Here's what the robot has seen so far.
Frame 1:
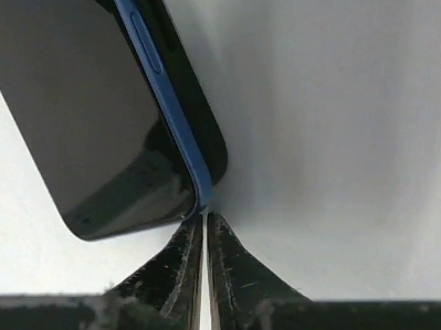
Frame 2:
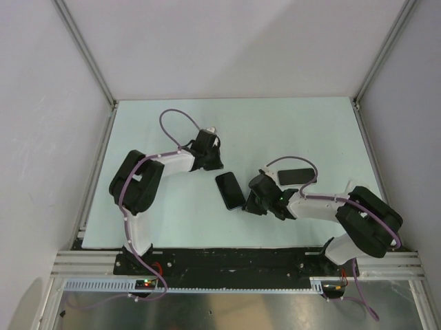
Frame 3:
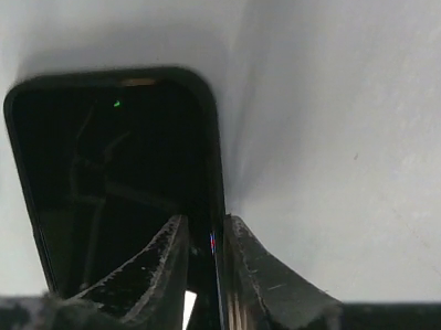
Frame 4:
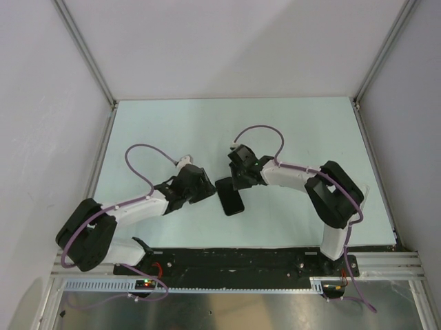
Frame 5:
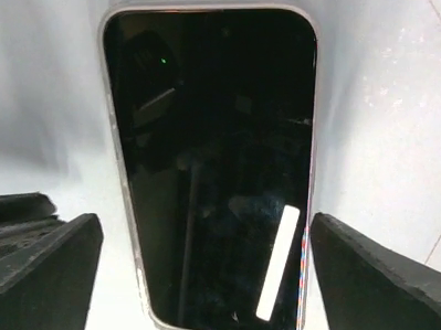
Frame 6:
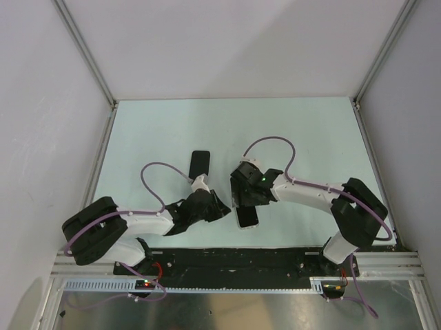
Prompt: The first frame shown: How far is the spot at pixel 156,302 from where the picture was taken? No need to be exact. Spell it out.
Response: three inches

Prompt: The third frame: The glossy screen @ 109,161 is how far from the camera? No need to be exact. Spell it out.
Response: six inches

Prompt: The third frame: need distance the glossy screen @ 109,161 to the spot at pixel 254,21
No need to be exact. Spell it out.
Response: three inches

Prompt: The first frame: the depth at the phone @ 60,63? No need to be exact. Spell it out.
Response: six inches

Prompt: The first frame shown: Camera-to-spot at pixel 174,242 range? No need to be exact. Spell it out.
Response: five inches

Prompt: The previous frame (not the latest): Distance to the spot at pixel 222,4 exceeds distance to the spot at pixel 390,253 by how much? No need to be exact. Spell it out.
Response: two inches

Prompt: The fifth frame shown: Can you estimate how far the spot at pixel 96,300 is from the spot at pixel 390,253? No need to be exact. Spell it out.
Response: six inches

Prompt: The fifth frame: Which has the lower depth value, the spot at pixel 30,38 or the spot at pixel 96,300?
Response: the spot at pixel 30,38

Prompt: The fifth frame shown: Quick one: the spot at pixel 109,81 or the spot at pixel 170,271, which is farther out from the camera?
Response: the spot at pixel 170,271

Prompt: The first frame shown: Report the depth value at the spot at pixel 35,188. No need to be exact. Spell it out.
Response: eight inches

